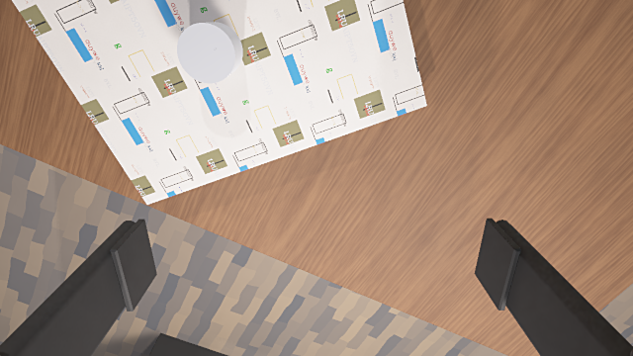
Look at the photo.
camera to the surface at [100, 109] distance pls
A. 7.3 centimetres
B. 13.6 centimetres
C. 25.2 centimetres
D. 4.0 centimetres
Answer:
C
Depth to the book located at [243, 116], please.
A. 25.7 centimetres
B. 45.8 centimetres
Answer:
A
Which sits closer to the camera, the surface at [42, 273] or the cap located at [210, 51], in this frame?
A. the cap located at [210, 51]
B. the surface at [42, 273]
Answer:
A
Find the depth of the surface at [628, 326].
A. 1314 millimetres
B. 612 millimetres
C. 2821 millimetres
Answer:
A
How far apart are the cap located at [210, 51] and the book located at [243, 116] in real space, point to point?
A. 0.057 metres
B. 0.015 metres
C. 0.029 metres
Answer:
A
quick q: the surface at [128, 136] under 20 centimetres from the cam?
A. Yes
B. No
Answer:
B
